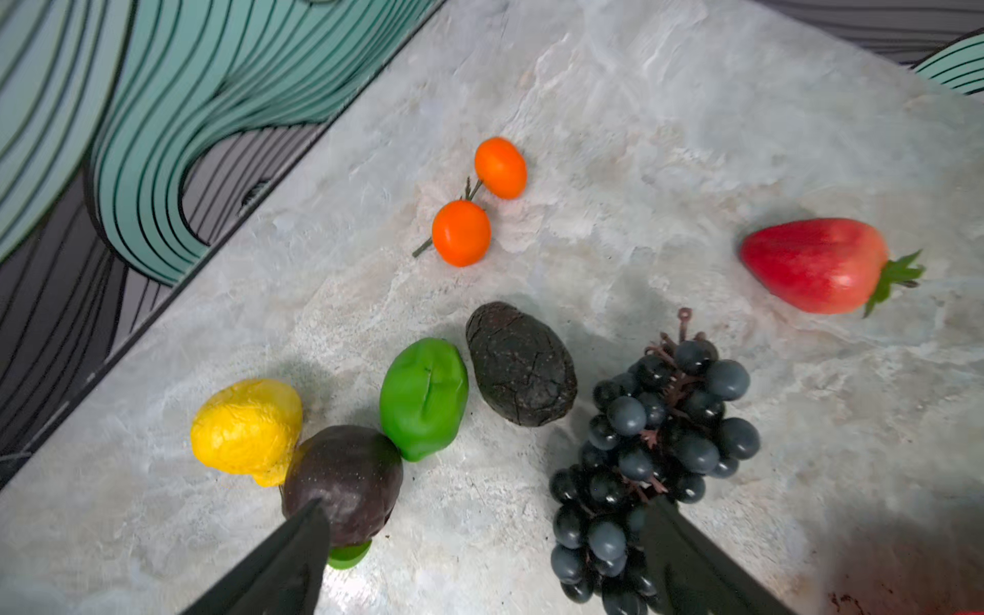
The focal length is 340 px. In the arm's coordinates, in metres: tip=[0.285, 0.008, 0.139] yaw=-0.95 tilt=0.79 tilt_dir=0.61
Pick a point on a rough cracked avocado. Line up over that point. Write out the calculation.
Rough cracked avocado: pixel (521, 365)
Where the gripper would land: (483, 466)
Gap right in the picture ≈ 0.021 m
Gap up in the picture ≈ 0.051 m
Picture right, in the arm's axes = (cos(yaw), sin(yaw)) = (cos(-0.95), sin(-0.95)) = (0.582, -0.813)
Picture up, in the arm's axes = (-sin(yaw), cos(yaw)) = (0.813, 0.582)
Move = gap right * picture right + gap up * picture up = 0.021 * (0.582, -0.813) + 0.051 * (0.813, 0.582) = (0.054, 0.013) m
Goal = tip + move = (0.285, 0.008) + (0.054, 0.013) = (0.339, 0.021) m
Length of the move = sqrt(0.054^2 + 0.013^2) = 0.056 m
Lined up before moving (within 0.02 m)? 0.056 >= 0.02, so no
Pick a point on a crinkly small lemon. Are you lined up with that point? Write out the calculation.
Crinkly small lemon: pixel (247, 426)
Where the gripper would land: (483, 466)
Gap right in the picture ≈ -0.126 m
Gap up in the picture ≈ 0.022 m
Picture right, in the arm's axes = (cos(yaw), sin(yaw)) = (cos(-0.95), sin(-0.95)) = (0.582, -0.813)
Picture up, in the arm's axes = (-sin(yaw), cos(yaw)) = (0.813, 0.582)
Move = gap right * picture right + gap up * picture up = -0.126 * (0.582, -0.813) + 0.022 * (0.813, 0.582) = (-0.055, 0.115) m
Goal = tip + move = (0.285, 0.008) + (-0.055, 0.115) = (0.230, 0.123) m
Length of the move = sqrt((-0.055)^2 + 0.115^2) = 0.127 m
Lined up (within 0.02 m)? 0.127 >= 0.02, so no
